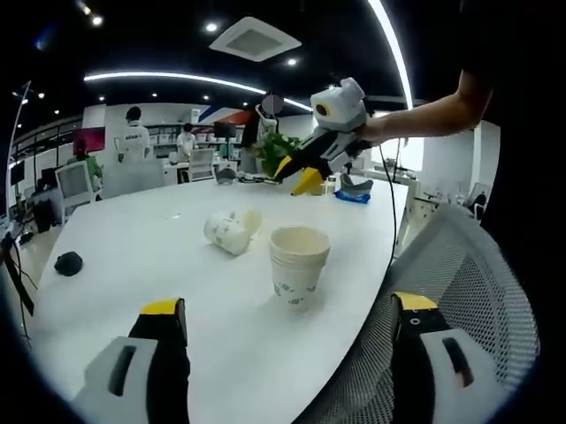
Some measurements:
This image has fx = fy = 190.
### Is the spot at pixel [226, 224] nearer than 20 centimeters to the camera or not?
No

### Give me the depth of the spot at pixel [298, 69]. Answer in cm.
331.6 centimeters

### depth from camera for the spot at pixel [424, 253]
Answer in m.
0.268 meters

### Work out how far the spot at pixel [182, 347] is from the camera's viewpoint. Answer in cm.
5.6 centimeters

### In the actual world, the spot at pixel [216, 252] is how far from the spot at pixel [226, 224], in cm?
6.6 centimeters

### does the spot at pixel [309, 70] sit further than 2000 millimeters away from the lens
Yes

